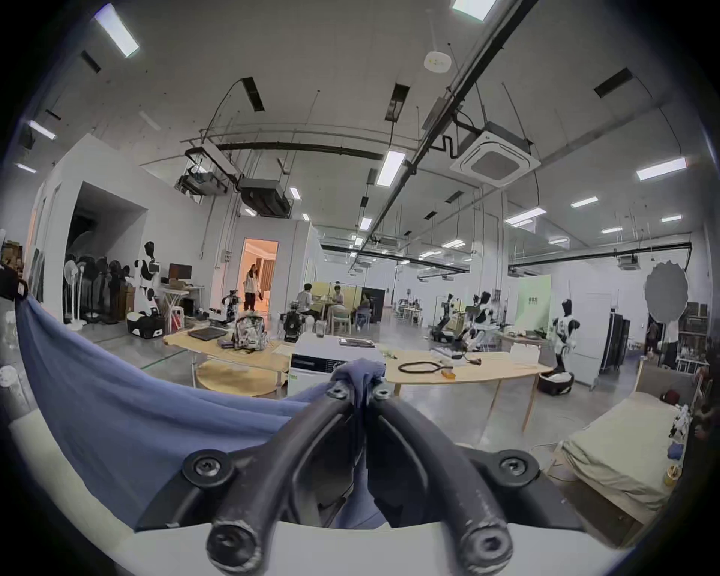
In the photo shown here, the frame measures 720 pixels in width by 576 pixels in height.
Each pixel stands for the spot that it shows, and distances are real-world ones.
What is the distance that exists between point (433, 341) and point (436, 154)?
17.604 feet

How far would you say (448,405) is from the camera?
231.8 cm

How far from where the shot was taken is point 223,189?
4.598 m

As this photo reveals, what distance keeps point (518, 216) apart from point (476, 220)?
2356 mm

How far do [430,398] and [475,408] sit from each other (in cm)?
63.4

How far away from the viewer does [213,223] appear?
489.6cm

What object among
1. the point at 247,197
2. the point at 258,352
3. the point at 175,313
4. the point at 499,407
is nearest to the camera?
the point at 258,352

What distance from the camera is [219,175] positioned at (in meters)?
4.443

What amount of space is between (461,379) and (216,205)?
6685mm

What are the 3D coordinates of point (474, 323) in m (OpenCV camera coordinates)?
(2.278, 0.706, 3.831)

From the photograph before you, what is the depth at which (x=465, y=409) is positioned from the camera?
2.162m

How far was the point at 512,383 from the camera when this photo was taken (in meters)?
2.867

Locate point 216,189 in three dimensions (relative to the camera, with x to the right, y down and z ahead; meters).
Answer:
(-3.765, -2.604, 4.405)

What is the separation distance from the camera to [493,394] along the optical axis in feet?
8.283

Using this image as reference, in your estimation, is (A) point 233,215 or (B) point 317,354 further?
(A) point 233,215

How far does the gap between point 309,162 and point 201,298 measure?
527.2cm

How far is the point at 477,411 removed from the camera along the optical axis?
207.7 cm

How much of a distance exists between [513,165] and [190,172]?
260.63 inches

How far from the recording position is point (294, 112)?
143.56 inches

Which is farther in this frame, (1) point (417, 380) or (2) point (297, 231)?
(2) point (297, 231)

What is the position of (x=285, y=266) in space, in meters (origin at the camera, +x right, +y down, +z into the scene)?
(-2.145, -0.613, 5.894)

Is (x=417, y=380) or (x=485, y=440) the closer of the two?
(x=417, y=380)

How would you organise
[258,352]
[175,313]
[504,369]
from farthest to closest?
1. [175,313]
2. [504,369]
3. [258,352]
